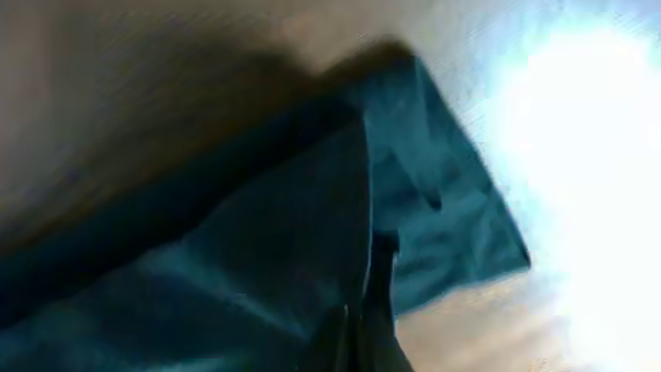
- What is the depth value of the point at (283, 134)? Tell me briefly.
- 20.8 centimetres, roughly.
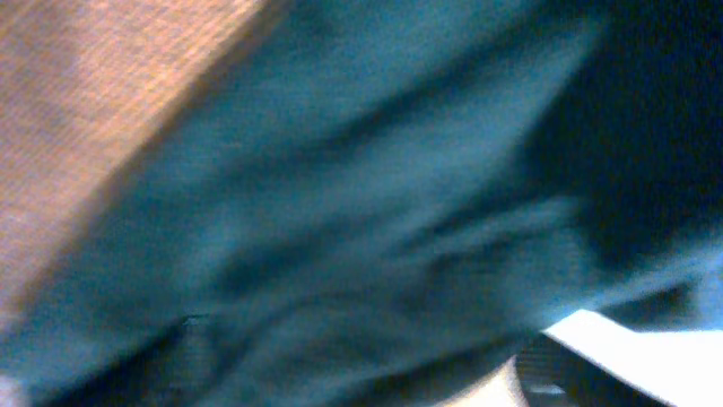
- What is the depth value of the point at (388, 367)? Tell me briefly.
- 11.4 centimetres, roughly.
